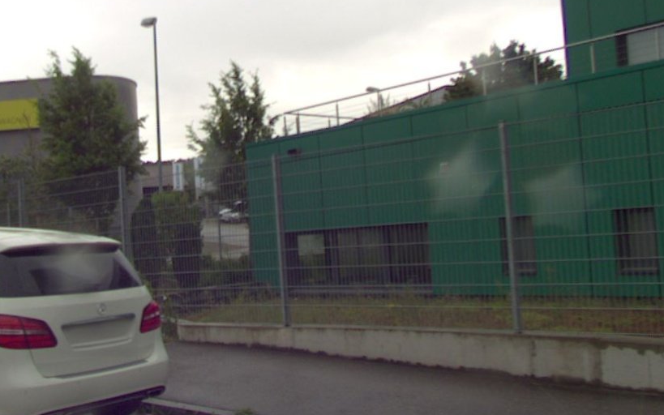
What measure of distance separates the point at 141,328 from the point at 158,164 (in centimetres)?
2049

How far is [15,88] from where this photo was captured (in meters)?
39.3

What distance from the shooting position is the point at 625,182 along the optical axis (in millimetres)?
14544

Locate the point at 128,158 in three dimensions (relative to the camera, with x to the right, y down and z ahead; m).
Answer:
(-5.05, -1.20, 19.66)

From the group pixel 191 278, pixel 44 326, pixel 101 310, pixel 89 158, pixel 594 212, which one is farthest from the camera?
pixel 89 158

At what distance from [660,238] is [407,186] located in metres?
4.63

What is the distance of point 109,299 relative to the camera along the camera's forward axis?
5.39 metres

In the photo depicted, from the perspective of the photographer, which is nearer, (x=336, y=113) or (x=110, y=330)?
(x=110, y=330)

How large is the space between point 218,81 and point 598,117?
12503mm

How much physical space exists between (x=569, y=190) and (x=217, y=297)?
7.84 metres

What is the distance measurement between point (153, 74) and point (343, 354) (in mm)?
18989

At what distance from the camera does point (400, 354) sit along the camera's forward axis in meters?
8.15

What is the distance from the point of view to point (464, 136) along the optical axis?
1627 cm

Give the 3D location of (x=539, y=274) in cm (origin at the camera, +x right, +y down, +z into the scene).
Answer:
(354, 115, 1543)

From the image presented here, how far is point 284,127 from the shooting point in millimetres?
20387

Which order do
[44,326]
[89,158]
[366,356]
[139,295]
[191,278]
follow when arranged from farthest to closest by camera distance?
[89,158], [191,278], [366,356], [139,295], [44,326]

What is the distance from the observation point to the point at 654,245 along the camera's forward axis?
1456 cm

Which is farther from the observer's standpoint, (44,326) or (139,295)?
(139,295)

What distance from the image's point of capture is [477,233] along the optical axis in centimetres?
1619

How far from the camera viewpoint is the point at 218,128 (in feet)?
79.6

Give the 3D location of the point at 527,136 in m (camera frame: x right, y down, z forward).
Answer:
(3.34, -1.23, 15.51)

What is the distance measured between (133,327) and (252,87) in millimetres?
19280

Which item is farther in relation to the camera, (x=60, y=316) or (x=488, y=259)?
(x=488, y=259)
